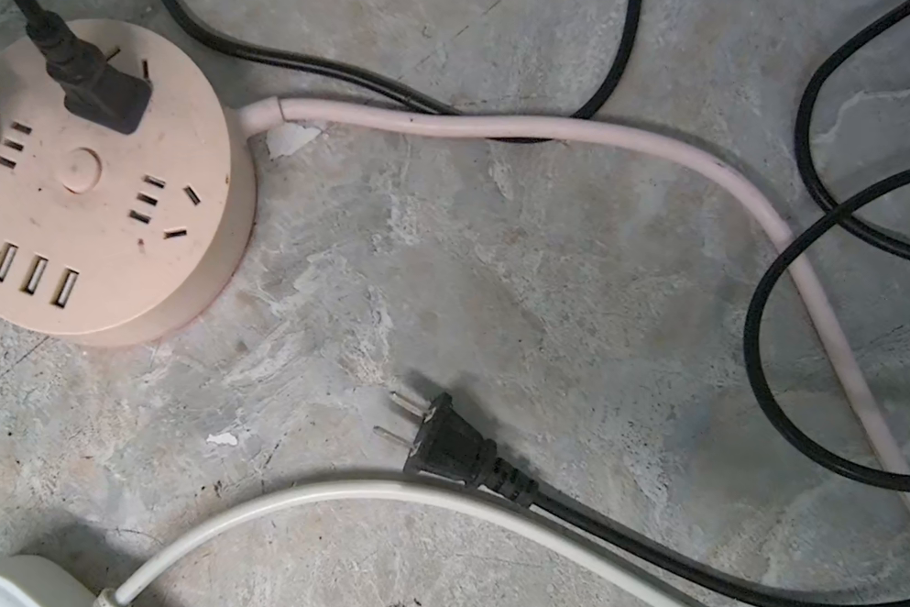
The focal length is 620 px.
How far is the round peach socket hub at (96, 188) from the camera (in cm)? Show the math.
Actual size: about 10.6 cm
Endpoints: (26, 326), (171, 43)
Size in pixels = sqrt((171 - 26)^2 + (326 - 43)^2) = 318 px
Depth = focal length * actual size / size in pixels = 620 * 10.6 / 318 = 20.7 cm
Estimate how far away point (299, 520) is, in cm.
22.7
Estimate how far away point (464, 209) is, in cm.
23.9
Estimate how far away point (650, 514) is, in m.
0.222
